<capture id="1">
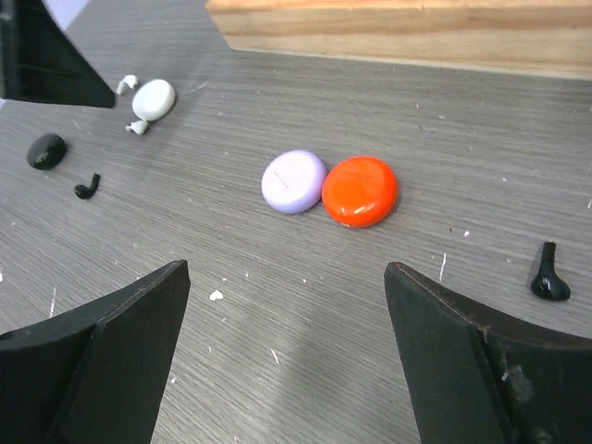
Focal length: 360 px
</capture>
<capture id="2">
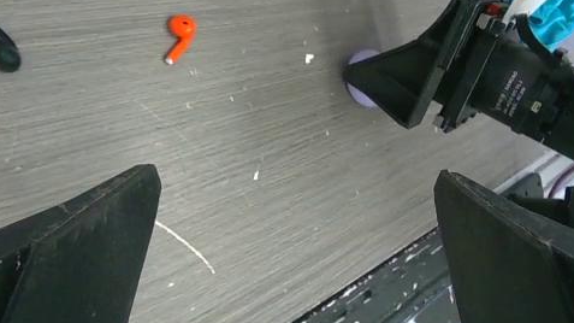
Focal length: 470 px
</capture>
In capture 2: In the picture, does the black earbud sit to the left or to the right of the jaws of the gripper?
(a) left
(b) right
(a) left
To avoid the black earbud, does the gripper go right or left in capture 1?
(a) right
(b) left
(b) left
